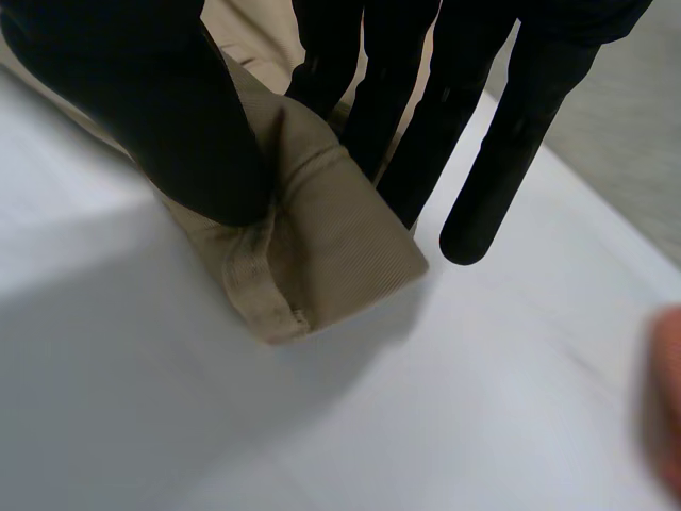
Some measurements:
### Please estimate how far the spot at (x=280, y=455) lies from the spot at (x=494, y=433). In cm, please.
about 8 centimeters

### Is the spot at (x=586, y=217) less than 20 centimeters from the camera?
no

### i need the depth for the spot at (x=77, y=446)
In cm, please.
about 8 centimeters

